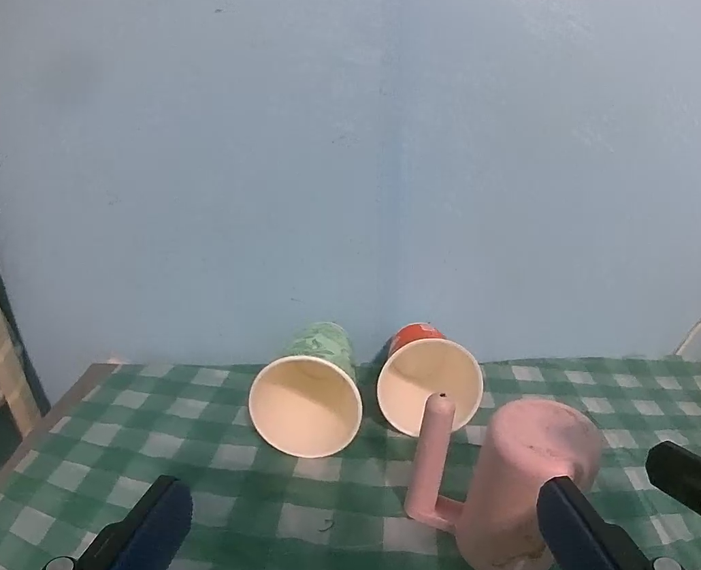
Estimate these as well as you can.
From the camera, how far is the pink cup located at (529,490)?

17 centimetres

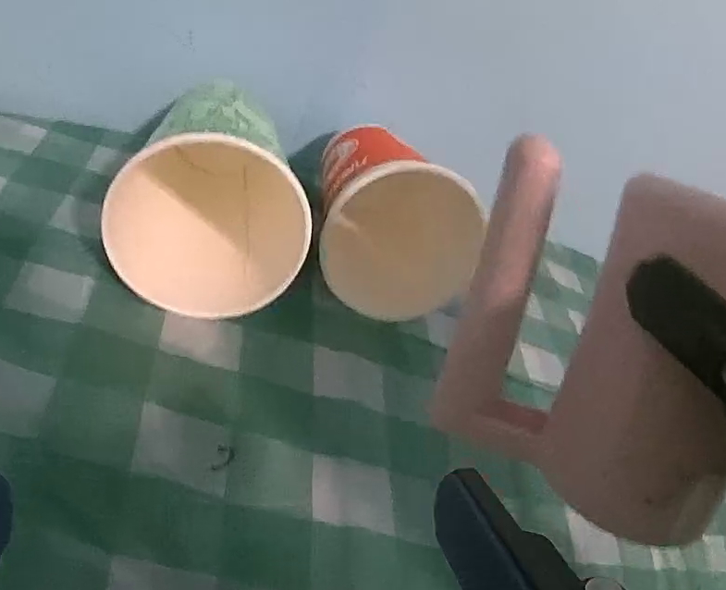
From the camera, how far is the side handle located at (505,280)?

16 centimetres

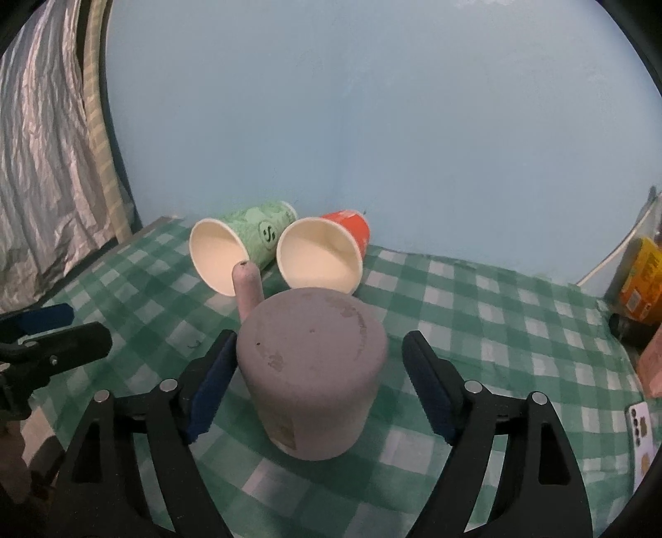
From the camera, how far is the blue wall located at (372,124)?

27 centimetres

